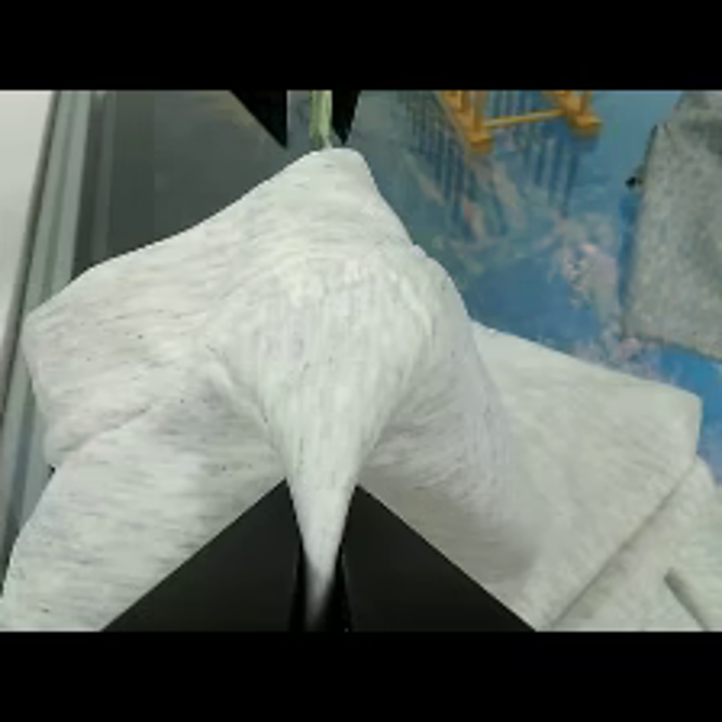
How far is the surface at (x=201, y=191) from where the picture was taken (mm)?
702 mm.
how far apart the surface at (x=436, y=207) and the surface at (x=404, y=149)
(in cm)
11.0 cm.
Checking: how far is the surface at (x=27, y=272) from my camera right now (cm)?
63.6 cm.
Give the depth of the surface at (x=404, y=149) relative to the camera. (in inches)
28.5 in.
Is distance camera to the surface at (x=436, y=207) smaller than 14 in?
No.
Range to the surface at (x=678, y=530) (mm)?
346 mm.
